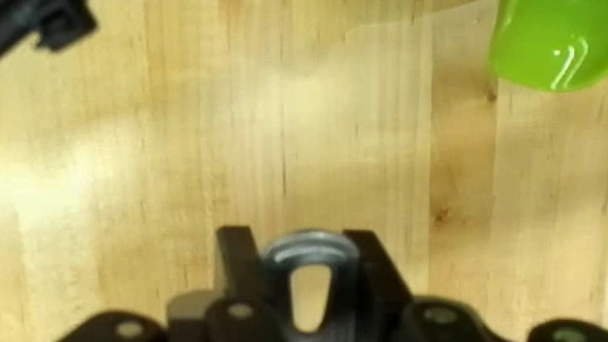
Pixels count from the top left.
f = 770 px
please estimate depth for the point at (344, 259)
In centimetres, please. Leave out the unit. 16.4
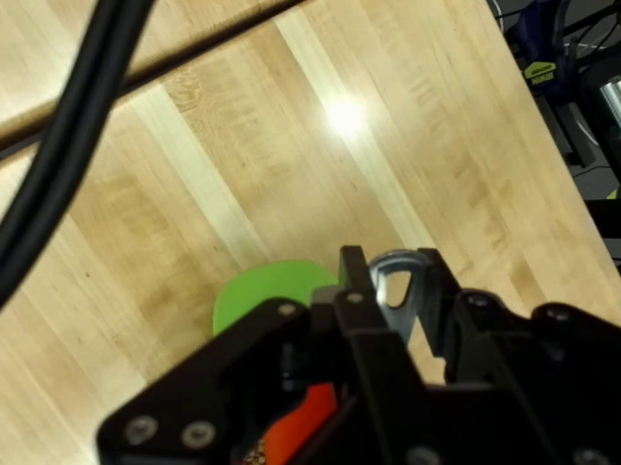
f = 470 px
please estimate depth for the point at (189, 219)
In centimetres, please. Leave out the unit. 35.8
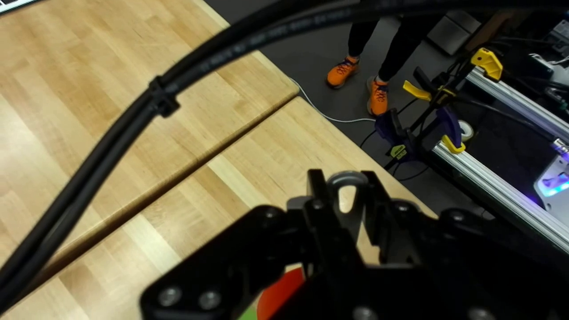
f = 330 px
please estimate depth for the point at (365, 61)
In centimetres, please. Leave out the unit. 214.2
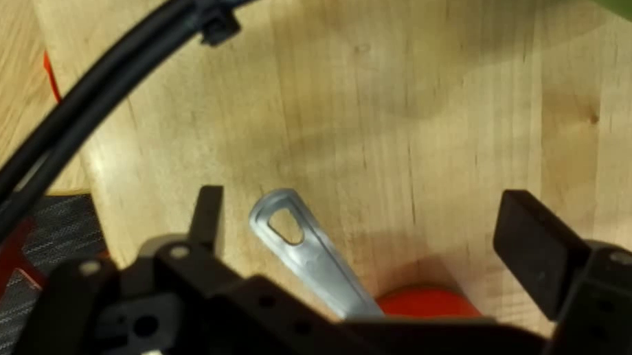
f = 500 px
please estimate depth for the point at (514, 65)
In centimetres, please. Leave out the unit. 20.8
